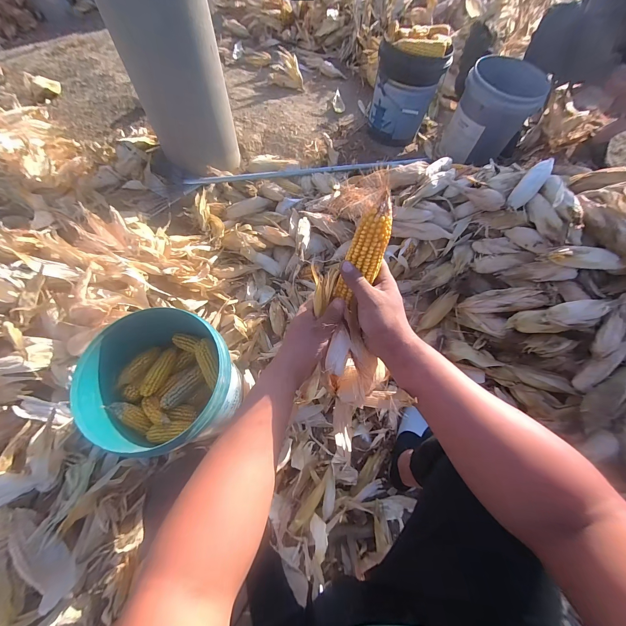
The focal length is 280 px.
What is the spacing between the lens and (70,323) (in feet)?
2.60

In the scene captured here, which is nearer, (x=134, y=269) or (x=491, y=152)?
(x=134, y=269)

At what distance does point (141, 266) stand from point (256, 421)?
82.4 centimetres

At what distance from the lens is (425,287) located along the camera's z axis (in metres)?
0.91

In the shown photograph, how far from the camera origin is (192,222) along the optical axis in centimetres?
117.9

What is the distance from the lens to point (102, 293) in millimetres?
843

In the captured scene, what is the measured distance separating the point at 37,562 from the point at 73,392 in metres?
0.41

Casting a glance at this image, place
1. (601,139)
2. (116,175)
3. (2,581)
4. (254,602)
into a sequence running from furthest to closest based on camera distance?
(601,139) > (116,175) > (2,581) > (254,602)

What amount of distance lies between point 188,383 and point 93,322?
336 millimetres

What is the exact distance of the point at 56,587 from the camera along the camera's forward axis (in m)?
0.61

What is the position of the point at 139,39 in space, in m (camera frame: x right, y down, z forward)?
(-0.567, -0.892, 0.915)

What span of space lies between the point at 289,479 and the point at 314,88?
211.8 cm

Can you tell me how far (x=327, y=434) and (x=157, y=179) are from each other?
1.24m

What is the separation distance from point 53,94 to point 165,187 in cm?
125.1

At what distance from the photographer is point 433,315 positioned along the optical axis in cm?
93.1

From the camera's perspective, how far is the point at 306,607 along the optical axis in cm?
39.2

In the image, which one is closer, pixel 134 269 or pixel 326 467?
pixel 326 467

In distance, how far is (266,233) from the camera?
1102mm

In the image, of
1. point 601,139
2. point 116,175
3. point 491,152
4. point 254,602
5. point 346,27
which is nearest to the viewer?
point 254,602

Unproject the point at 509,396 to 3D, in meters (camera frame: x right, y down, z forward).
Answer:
(0.565, 0.238, 0.804)

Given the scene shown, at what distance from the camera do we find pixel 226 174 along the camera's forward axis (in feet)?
4.22

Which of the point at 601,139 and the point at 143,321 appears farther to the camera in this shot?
the point at 601,139

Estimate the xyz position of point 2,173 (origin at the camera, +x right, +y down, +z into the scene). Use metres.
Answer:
(-1.026, -0.460, 0.926)
